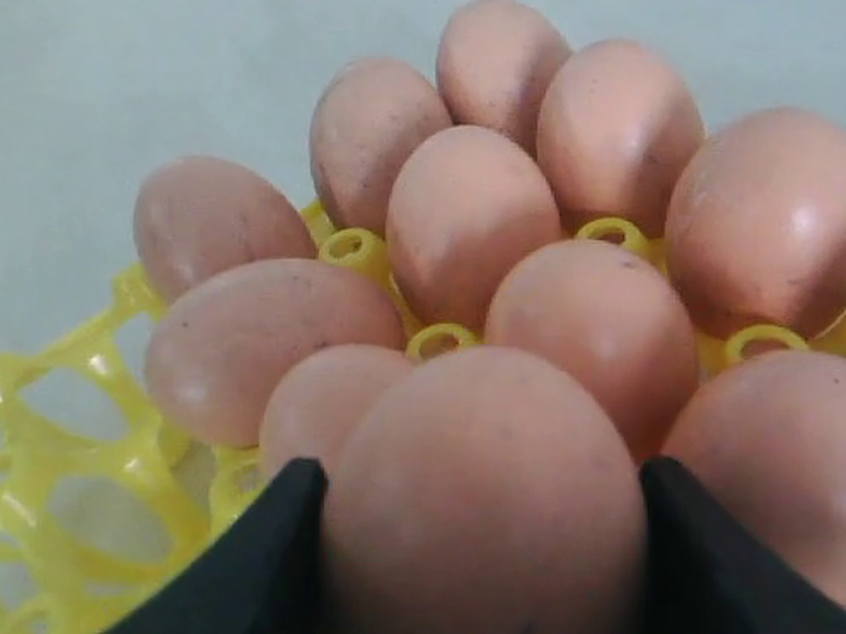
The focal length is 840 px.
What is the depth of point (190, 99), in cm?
41.1
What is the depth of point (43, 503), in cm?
20.4
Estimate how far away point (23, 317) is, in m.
0.317
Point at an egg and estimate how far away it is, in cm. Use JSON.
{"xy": [483, 536], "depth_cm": 8.9}
